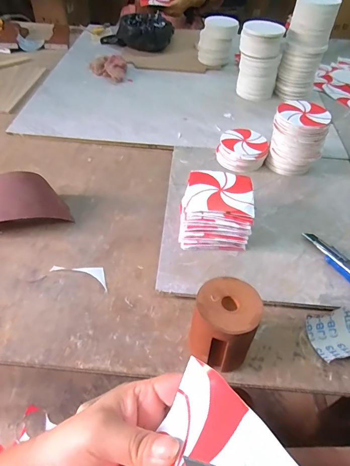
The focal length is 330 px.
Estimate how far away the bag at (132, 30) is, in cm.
114.8
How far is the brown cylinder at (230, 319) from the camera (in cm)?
41.6
